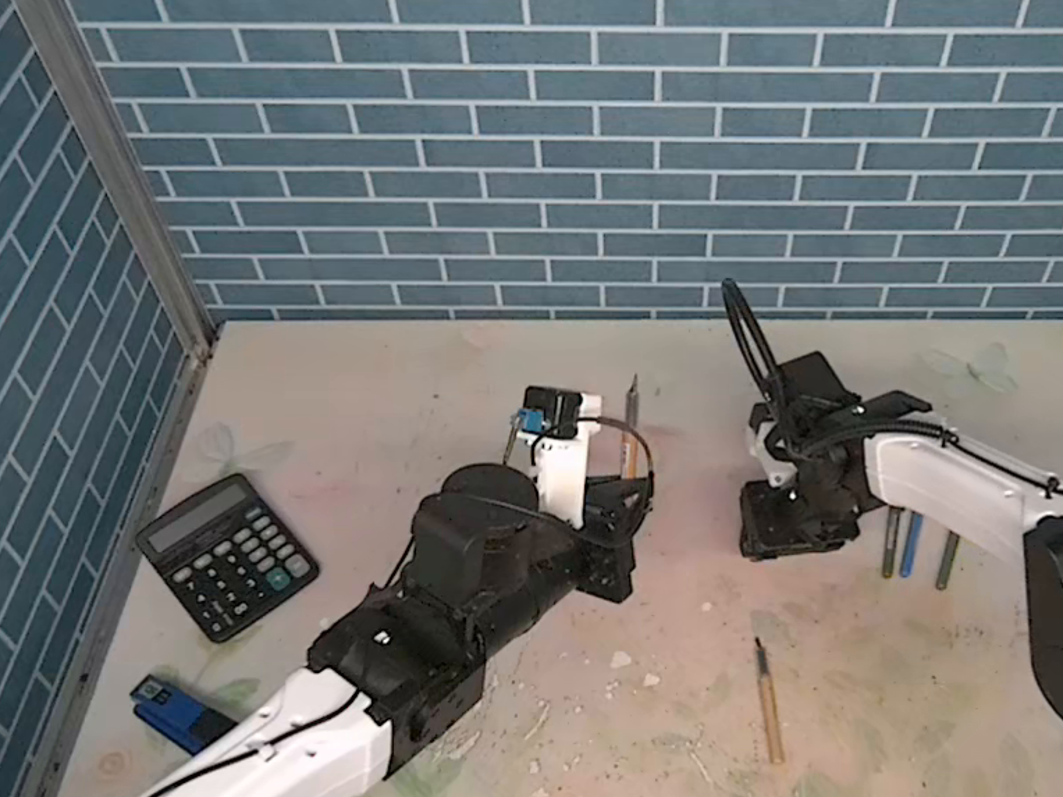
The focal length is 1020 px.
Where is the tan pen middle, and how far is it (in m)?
(764, 675), 0.950 m
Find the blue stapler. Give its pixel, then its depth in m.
(159, 704), 0.900 m
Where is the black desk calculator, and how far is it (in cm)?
(223, 552), 100.7 cm
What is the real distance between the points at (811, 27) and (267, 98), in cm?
54.4
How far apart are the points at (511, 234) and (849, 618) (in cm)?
56.2
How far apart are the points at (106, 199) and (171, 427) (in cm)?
26.9
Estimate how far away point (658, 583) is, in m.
1.025
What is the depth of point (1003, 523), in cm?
62.6
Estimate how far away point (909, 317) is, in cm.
125.8
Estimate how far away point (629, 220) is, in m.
1.144
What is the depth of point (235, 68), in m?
1.005
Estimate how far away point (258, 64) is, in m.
1.002
